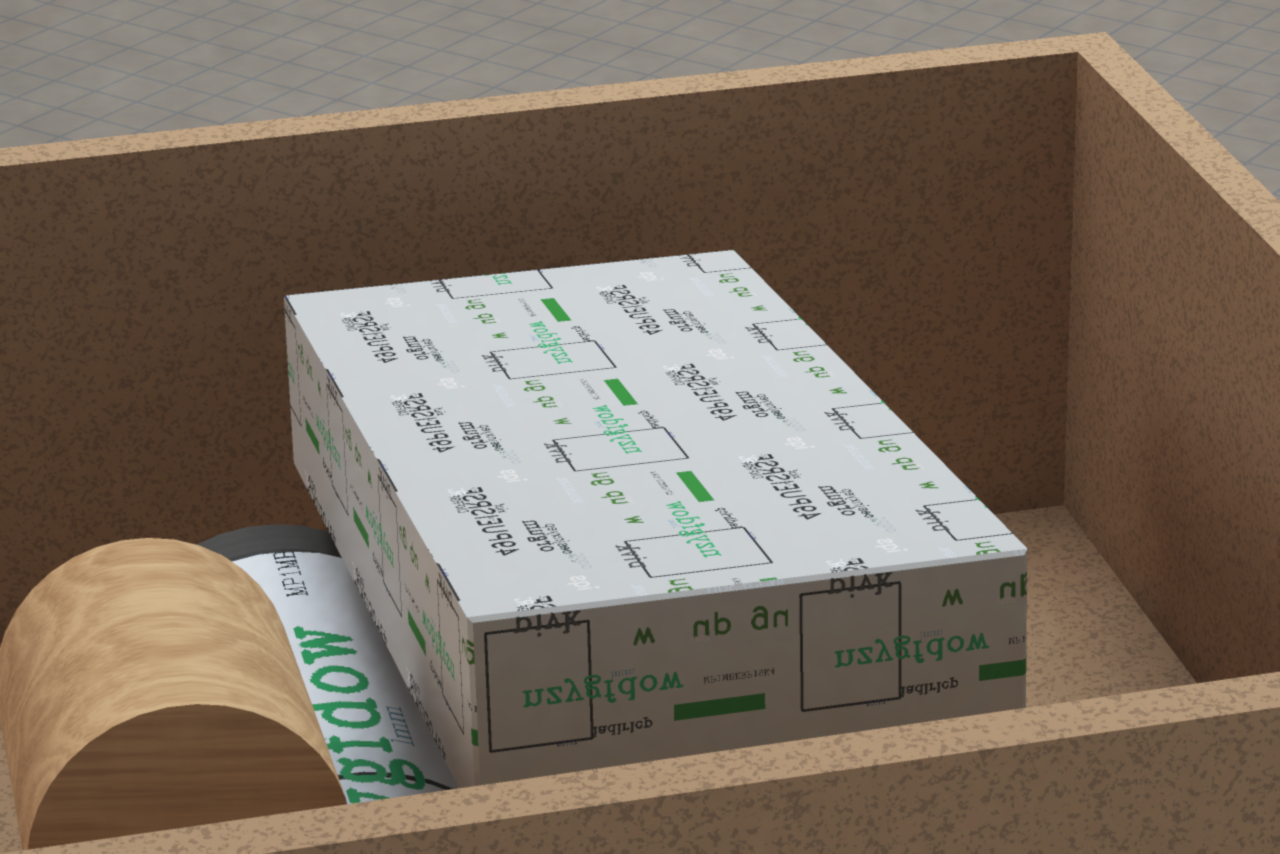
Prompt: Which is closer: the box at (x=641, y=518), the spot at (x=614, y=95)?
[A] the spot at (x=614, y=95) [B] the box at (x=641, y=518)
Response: [B] the box at (x=641, y=518)

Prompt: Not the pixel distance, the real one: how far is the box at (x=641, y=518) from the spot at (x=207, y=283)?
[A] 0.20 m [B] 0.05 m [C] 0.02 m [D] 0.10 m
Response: [A] 0.20 m

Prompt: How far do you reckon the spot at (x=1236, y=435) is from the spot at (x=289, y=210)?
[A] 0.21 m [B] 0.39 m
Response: [A] 0.21 m

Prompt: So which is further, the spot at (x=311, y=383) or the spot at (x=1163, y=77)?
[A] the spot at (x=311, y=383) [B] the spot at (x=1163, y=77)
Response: [B] the spot at (x=1163, y=77)

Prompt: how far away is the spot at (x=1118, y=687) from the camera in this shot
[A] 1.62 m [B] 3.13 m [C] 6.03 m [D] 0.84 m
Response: [D] 0.84 m

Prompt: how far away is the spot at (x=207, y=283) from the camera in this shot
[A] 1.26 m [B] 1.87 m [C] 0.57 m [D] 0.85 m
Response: [D] 0.85 m

